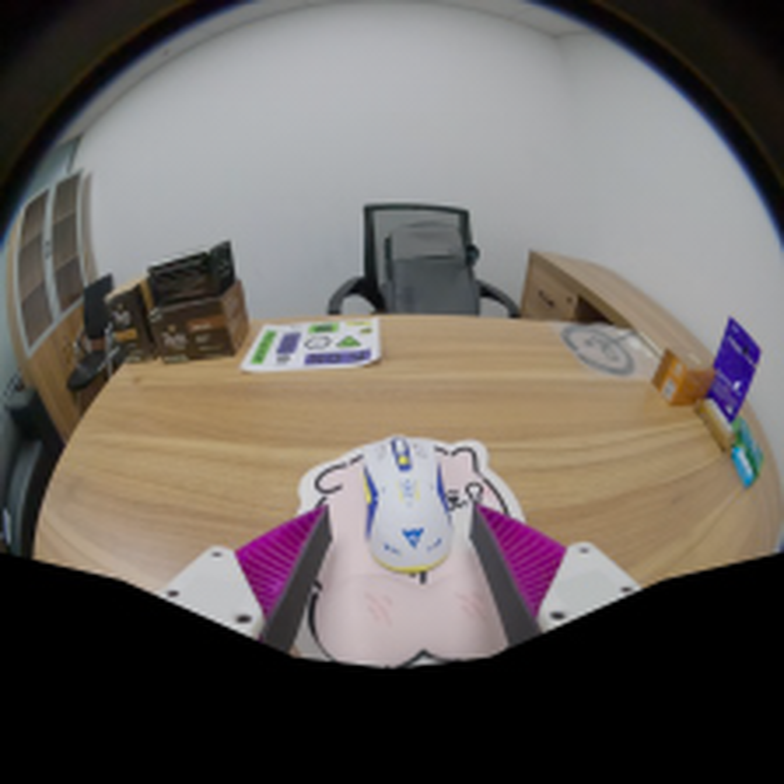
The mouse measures 5.6 cm across.
